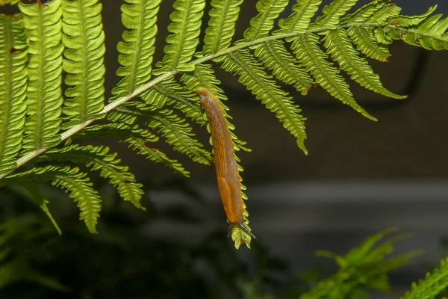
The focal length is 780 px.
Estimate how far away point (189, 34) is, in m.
0.362
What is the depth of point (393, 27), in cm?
35.8
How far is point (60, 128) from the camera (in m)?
0.369
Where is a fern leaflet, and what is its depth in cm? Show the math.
Location: (136, 142)
Edges: (91, 125), (189, 173)
Span in pixels = √((189 − 91)² + (173 − 125)²) = 109 px
True span ≈ 5.5 cm
Distance = focal length × true span ÷ span in pixels = 780 × 5.5 ÷ 109 = 39.4 cm
